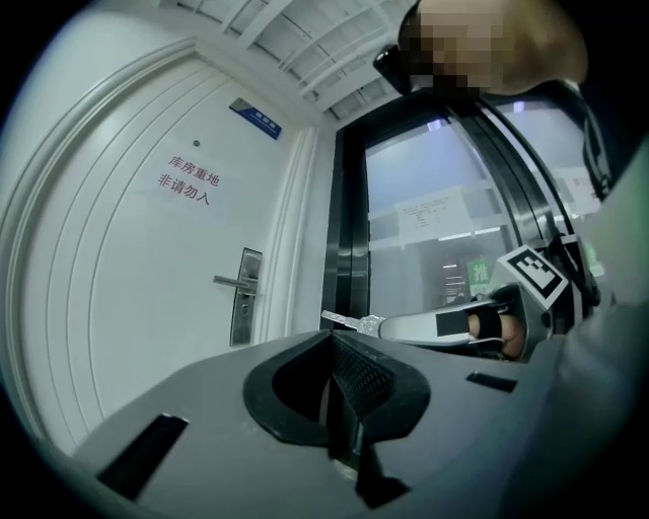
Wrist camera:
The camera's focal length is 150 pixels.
<question>How far do you reckon the lock plate near (244, 297) is from point (208, 201)?
[A] 6.9 inches [B] 13.6 inches</question>
<answer>B</answer>
<question>How far do you reckon point (200, 343) is from point (215, 303)?
[A] 23.0 inches [B] 5.1 inches [C] 8.4 inches [D] 13.9 inches</question>
<answer>B</answer>
<question>How far do you reckon point (322, 183) is from point (354, 244)?
[A] 9.3 inches [B] 5.3 inches [C] 16.5 inches [D] 29.1 inches</question>
<answer>C</answer>
<question>How far do you reckon point (204, 281) is from point (442, 157)?
[A] 48.6 inches [B] 68.6 inches [C] 96.8 inches</question>
<answer>A</answer>
<question>From where this photo was taken, how far away is the lock plate near (244, 297)?
[A] 38.8 inches [B] 18.5 inches</question>
<answer>B</answer>
<question>Is point (215, 303) further away from the camera than point (354, 244)?
[A] No [B] Yes</question>
<answer>A</answer>
<question>Depth estimate for point (200, 343), please.
[A] 13.4 inches [B] 18.8 inches</question>
<answer>A</answer>
<question>Which would the camera see as farther away: point (322, 183) or point (204, 281)?
[A] point (204, 281) [B] point (322, 183)</question>
<answer>B</answer>
